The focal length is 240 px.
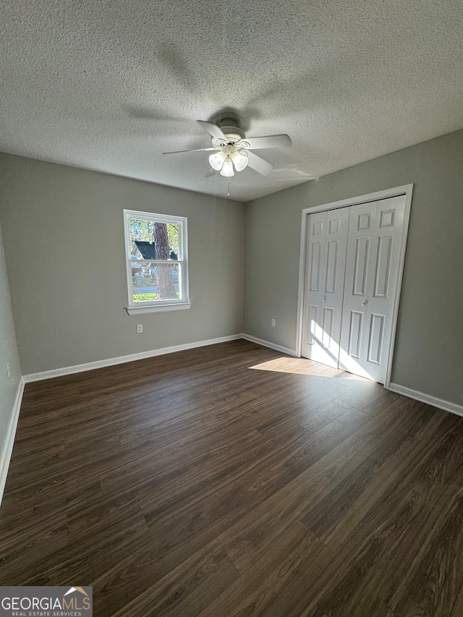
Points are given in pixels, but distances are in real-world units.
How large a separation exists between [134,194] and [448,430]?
4.39 meters

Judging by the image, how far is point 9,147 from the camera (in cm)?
243

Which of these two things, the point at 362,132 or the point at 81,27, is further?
the point at 362,132

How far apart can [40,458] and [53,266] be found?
83.8 inches

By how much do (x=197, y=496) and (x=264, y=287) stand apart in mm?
3301

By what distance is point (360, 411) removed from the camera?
7.61 ft

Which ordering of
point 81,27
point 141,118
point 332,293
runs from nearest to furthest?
point 81,27
point 141,118
point 332,293

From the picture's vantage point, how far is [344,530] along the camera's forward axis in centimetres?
127

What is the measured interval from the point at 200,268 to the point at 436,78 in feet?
10.7

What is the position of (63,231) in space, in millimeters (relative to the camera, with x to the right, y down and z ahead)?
(-2061, -940, 2918)

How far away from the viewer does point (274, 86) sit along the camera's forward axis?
164 cm

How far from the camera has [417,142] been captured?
7.70 feet

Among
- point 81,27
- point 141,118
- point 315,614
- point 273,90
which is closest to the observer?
point 315,614

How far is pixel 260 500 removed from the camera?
143cm

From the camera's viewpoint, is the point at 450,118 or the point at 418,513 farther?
the point at 450,118

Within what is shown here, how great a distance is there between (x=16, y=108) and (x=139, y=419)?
272 centimetres

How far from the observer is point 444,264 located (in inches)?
90.4

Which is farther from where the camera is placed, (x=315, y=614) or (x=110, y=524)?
(x=110, y=524)

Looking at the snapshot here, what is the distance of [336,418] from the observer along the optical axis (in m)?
2.21

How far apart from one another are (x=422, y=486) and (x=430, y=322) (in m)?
1.55

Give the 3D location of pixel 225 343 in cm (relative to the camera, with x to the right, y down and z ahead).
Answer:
(-12, 66, 453)

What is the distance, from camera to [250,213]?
438 centimetres

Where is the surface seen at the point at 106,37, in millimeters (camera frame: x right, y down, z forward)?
(-681, -1476, 1299)
